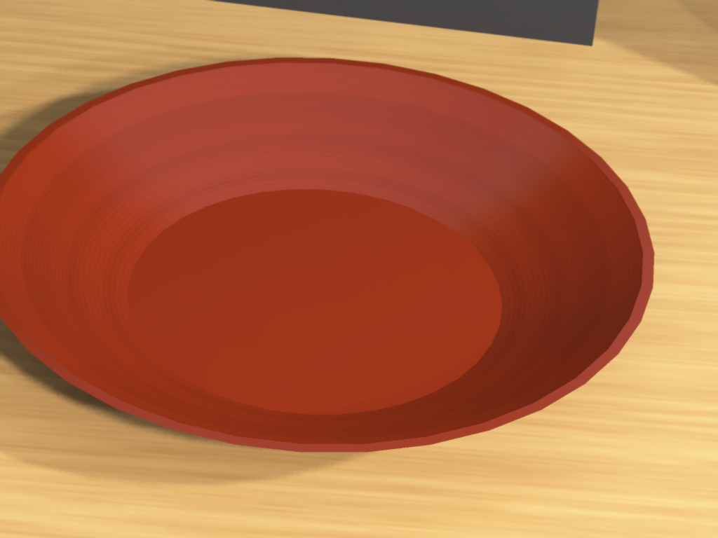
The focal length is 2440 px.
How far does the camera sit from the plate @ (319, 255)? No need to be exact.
About 667mm
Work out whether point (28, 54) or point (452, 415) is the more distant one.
Point (28, 54)
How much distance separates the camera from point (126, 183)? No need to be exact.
About 677mm
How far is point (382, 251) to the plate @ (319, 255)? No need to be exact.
About 18mm
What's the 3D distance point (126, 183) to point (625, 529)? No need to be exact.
About 178mm
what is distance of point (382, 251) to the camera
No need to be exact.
About 670mm
